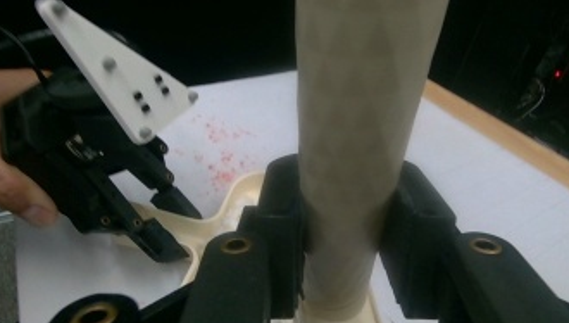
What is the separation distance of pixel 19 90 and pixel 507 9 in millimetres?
1435

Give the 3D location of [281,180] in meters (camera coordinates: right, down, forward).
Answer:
(0.000, 0.005, 0.095)

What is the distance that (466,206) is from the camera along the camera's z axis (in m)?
0.354

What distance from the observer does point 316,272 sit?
103 mm

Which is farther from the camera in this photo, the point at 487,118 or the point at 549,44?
the point at 549,44

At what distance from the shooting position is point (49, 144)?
22.2cm

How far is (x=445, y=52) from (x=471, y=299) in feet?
5.006

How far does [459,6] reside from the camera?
130.0 cm

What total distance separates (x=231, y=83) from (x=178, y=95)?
0.296m

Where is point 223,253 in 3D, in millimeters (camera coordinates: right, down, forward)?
(-11, 17, 71)

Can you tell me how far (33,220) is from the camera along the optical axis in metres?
0.233

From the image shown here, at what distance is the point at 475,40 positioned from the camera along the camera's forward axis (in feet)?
4.276

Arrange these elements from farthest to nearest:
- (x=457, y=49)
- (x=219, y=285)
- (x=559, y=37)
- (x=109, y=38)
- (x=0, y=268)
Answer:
(x=559, y=37) → (x=457, y=49) → (x=0, y=268) → (x=109, y=38) → (x=219, y=285)

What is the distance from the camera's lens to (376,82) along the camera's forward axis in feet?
0.211

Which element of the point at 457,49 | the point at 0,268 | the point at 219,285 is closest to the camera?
the point at 219,285

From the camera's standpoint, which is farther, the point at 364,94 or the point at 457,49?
the point at 457,49

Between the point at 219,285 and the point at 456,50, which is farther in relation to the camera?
the point at 456,50

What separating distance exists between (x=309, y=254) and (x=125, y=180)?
11.44 inches

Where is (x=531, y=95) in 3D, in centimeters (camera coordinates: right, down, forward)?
(110.6, -29.3, 160.4)

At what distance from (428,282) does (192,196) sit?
0.931ft

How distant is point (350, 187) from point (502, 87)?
1.649m

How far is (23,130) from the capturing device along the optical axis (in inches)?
8.60

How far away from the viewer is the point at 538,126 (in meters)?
1.699
